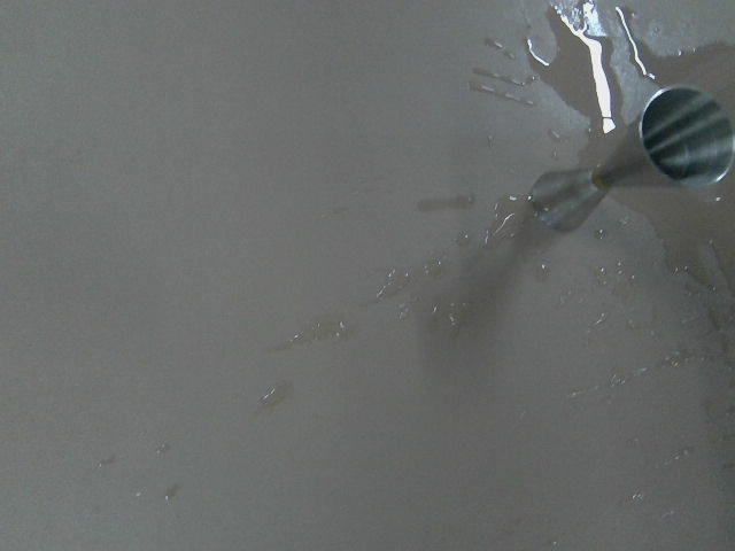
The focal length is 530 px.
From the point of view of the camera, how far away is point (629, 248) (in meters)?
0.350

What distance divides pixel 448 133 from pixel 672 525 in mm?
284

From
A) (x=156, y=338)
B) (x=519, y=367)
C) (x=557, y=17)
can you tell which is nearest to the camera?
(x=156, y=338)

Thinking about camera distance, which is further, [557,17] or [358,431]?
[557,17]

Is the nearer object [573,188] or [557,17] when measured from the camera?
[573,188]

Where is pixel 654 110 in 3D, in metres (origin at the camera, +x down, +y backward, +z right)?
(-0.079, -0.252, 0.135)

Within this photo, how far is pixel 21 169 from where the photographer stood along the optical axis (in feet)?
1.014

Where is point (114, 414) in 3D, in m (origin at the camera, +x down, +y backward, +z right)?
(0.077, -0.301, -0.143)

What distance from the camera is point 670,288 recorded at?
351 millimetres

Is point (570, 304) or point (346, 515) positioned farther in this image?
point (570, 304)

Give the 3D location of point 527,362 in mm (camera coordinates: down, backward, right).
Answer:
(52, -333, 100)

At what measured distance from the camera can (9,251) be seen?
0.995 ft

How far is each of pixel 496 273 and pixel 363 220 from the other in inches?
3.56

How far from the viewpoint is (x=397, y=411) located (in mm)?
320

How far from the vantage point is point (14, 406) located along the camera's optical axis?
295 millimetres

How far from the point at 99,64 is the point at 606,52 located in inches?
12.96

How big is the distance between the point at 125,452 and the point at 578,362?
0.275m

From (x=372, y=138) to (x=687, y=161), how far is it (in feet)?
0.571

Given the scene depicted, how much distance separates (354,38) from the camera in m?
0.343

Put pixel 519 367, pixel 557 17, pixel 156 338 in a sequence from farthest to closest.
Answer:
1. pixel 557 17
2. pixel 519 367
3. pixel 156 338

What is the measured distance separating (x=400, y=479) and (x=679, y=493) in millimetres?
179

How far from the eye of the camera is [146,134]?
320 mm

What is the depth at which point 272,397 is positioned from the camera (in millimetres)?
312
